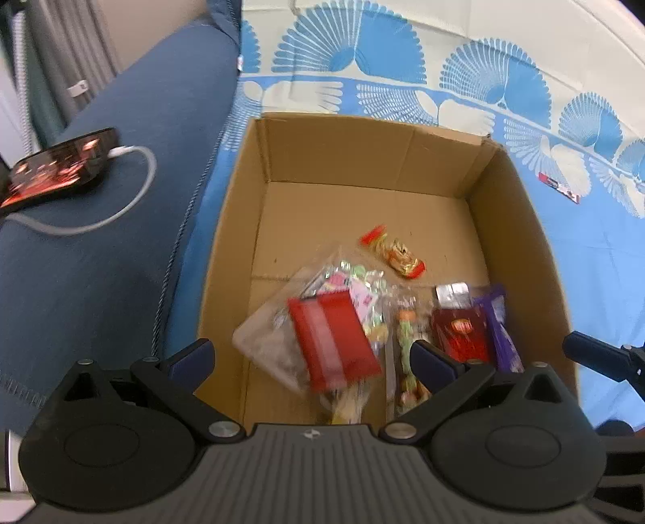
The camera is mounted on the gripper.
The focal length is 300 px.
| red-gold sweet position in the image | (392, 253) |
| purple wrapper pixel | (499, 329) |
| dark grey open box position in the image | Can't see any dark grey open box |
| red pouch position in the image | (458, 329) |
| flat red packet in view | YES |
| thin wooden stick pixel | Thin wooden stick not found |
